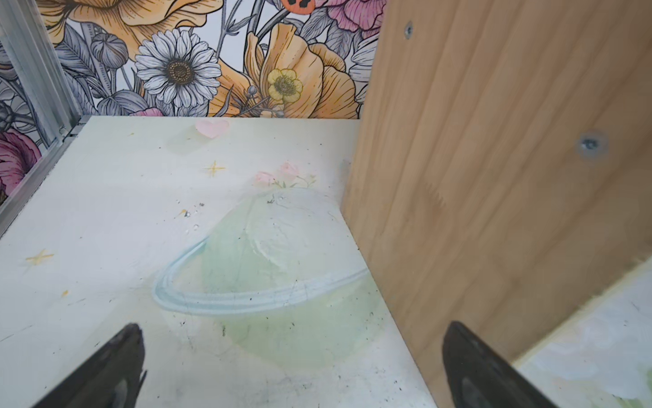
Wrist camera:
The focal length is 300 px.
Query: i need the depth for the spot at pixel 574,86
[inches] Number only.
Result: 4.9
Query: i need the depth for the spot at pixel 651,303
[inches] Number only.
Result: 13.9
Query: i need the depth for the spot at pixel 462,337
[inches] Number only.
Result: 3.8
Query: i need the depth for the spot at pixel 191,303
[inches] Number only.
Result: 10.7
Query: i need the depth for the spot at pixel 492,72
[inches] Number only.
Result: 6.1
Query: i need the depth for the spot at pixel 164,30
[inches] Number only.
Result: 15.7
